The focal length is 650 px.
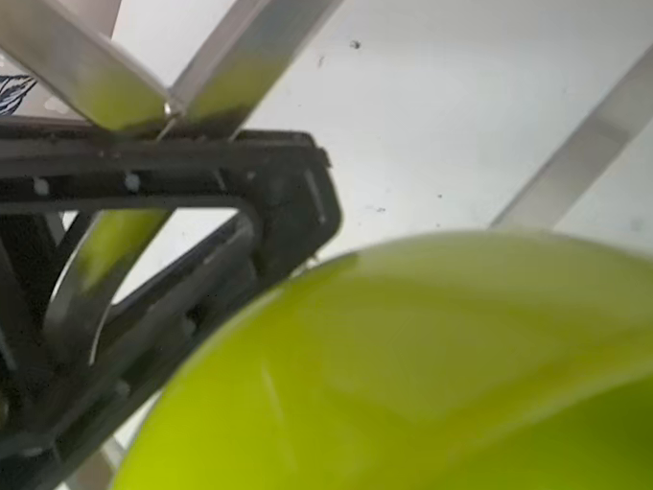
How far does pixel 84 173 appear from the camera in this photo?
103 mm

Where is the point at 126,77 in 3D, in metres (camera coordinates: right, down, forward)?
(-0.034, -0.027, 0.106)

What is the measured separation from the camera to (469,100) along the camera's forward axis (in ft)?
1.006

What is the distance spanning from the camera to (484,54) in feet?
1.003

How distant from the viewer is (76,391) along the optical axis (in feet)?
0.362

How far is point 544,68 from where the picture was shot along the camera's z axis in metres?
0.287

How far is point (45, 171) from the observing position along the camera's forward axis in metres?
0.099

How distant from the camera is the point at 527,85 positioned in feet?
0.953

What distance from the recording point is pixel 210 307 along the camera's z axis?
4.66 inches

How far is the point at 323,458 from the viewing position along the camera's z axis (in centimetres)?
6.6
